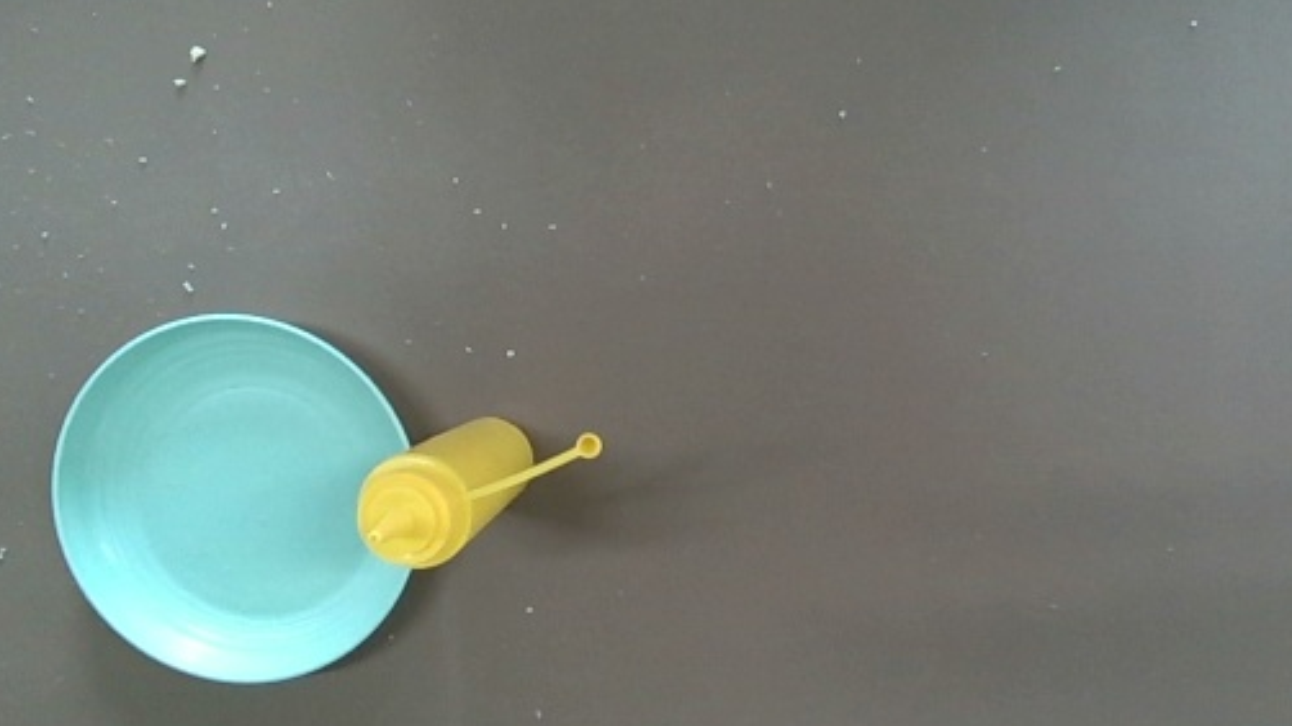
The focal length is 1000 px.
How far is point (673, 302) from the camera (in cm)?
53.0
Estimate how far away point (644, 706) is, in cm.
55.6
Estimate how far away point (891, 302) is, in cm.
52.8
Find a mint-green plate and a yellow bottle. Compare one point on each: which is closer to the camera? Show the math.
Mint-green plate: at (222, 500), depth ≈ 54.6 cm
Yellow bottle: at (446, 500), depth ≈ 39.3 cm
Comparison: 39.3 < 54.6
Closer: yellow bottle
